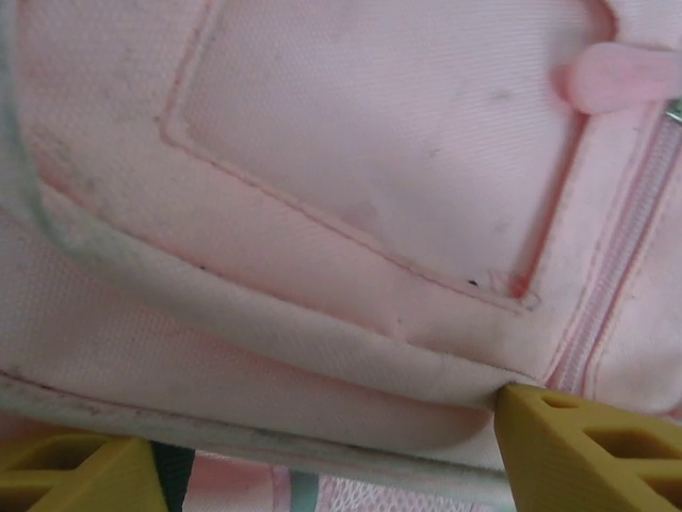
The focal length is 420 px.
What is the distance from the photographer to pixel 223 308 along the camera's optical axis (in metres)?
0.071

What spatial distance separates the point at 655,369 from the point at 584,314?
0.088ft

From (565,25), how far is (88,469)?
0.125m

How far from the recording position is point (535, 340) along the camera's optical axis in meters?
0.099

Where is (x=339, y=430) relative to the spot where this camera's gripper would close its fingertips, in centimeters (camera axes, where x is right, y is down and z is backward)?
(0.0, 0.3, 0.7)

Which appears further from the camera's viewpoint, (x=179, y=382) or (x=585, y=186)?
(x=585, y=186)

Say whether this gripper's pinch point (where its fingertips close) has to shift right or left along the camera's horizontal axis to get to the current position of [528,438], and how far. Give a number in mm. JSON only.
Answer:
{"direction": "right", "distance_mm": 36}

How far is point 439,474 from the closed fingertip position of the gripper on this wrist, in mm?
29

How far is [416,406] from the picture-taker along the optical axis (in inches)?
3.61

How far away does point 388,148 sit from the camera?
0.086 m

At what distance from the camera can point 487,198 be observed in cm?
9.4

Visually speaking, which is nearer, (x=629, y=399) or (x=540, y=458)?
(x=540, y=458)

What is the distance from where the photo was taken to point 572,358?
0.337ft

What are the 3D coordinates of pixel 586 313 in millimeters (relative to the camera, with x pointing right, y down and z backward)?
(62, 15, -102)

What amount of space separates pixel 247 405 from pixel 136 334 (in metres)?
0.025

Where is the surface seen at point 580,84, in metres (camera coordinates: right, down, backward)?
(0.055, -0.038, -0.093)

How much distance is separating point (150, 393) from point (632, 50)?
0.403ft

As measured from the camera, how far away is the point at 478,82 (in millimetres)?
90

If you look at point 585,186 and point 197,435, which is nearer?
point 197,435

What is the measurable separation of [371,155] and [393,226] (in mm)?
16

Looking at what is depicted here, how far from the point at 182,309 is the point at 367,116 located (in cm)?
5.0

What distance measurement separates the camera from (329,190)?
83 millimetres

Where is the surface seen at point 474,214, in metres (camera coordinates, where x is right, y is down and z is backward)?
(0.031, -0.009, -0.094)

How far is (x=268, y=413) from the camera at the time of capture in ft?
0.267
